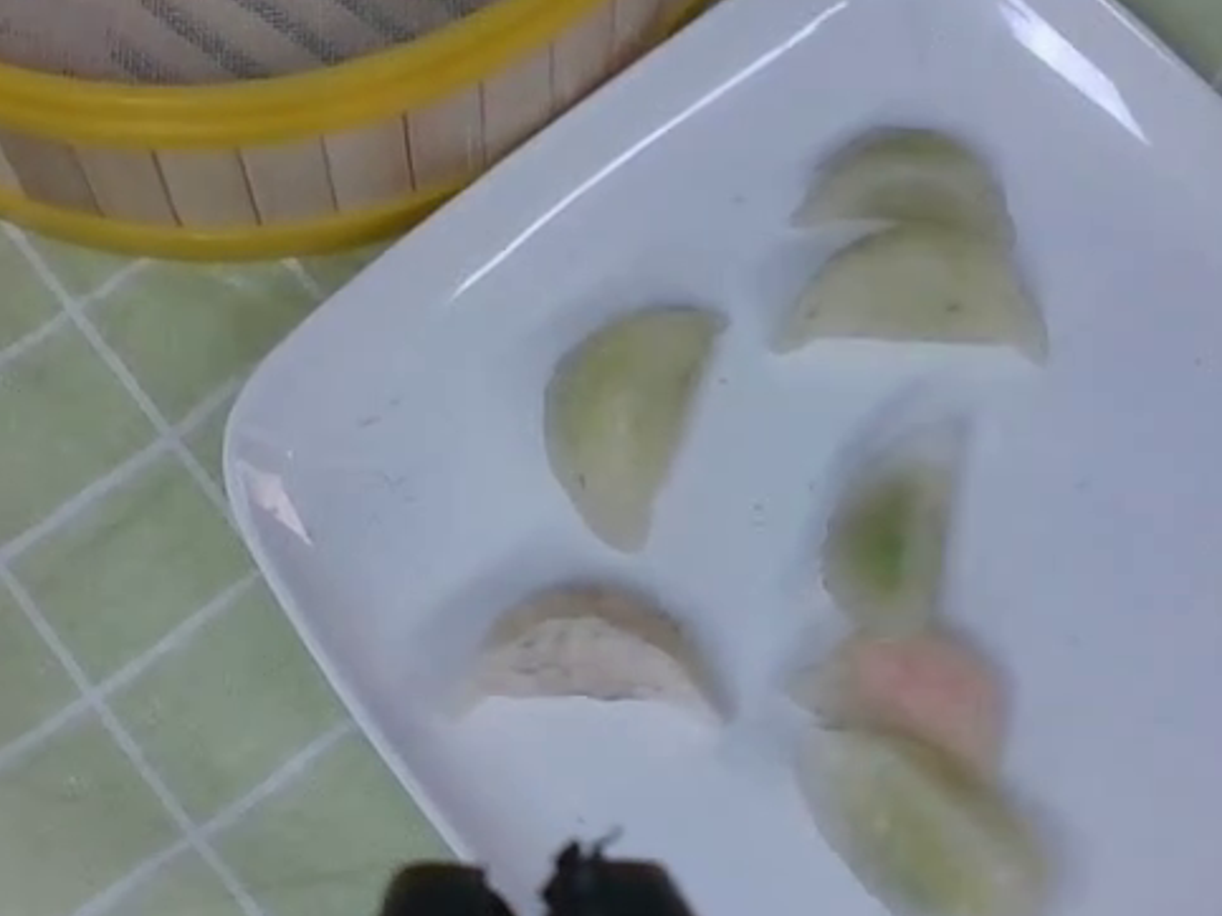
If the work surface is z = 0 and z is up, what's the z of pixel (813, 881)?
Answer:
0.0 inches
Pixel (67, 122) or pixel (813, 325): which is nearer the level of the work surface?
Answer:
pixel (813, 325)
